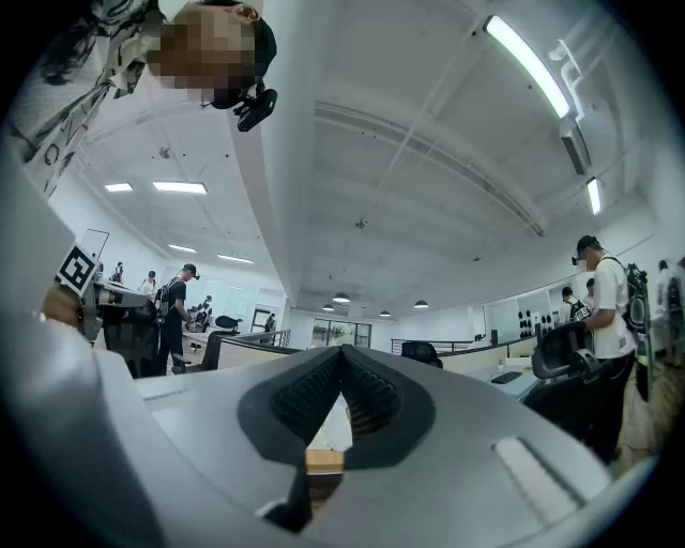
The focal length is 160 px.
From the camera, how far is the point at (x=230, y=198)? In m, please. Leave out the unit.
=> 3.09
What's the depth to the point at (x=448, y=253)? In m, please. Leave out the unit.
=> 4.21
Using depth, how far is the point at (x=309, y=322) from the point at (x=219, y=320)? In m, please. Leave out the unit.
=> 5.54
What depth does the camera see the point at (x=321, y=263) at? In m, please. Leave out the unit.
=> 5.65
Find the depth of the point at (x=324, y=335). In m, please. Leave out the unit.
=> 6.44
What distance separates the point at (x=219, y=320) from the camera? In m, please. Leave out the unit.
=> 1.37
